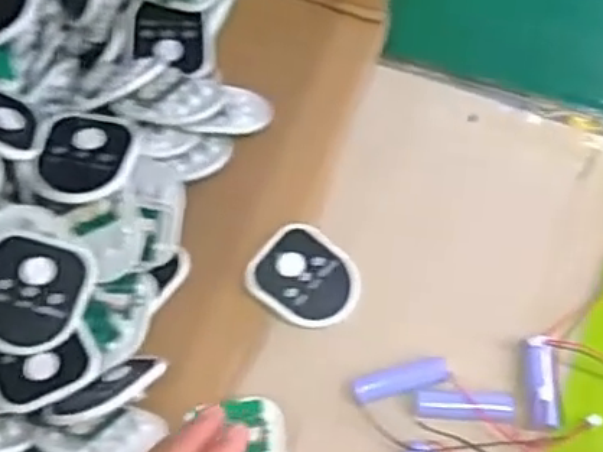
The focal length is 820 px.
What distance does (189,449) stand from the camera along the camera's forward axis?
35.8 centimetres

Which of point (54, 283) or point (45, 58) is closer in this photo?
point (54, 283)

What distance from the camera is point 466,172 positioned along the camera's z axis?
49.6cm

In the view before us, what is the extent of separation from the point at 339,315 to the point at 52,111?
190 millimetres

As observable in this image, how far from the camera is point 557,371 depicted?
16.52 inches

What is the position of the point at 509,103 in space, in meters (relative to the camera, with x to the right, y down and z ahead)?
(0.131, -0.077, 0.511)

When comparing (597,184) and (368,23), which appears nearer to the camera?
(597,184)

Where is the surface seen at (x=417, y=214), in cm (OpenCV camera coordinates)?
(6.9, -0.7, 49.0)

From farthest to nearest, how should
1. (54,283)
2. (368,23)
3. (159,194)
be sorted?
1. (368,23)
2. (159,194)
3. (54,283)

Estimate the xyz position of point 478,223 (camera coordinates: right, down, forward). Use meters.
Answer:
(0.105, -0.002, 0.481)

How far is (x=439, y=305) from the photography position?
46.2 cm

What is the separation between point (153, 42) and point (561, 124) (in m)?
0.252

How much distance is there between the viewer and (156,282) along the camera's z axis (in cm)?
47.0

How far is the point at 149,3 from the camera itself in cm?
53.2

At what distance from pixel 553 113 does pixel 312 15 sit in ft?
0.570

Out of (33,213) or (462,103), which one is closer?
(33,213)

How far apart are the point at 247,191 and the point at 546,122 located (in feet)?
0.610

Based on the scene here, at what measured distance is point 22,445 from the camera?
42.0cm

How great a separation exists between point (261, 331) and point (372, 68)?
0.593ft

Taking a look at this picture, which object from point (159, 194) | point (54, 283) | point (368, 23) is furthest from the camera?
point (368, 23)

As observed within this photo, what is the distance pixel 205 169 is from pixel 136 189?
45 millimetres

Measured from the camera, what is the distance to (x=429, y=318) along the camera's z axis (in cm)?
46.0

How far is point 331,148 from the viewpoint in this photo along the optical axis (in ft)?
1.676
